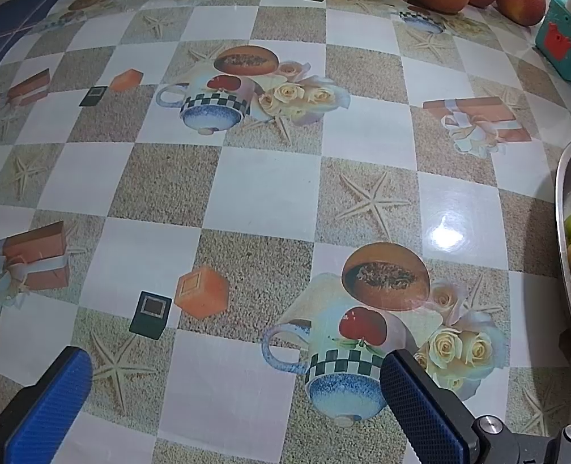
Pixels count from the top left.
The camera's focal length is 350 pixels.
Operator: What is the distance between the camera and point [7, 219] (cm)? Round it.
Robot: Depth: 20 cm.
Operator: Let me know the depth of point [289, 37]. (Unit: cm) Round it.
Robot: Roughly 27 cm.
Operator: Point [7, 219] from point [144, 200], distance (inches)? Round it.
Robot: Straight line: 5 in.
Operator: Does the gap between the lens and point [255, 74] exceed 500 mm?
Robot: no
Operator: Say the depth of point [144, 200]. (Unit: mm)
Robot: Estimated at 207 mm.
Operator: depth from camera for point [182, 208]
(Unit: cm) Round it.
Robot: 21 cm, roughly.
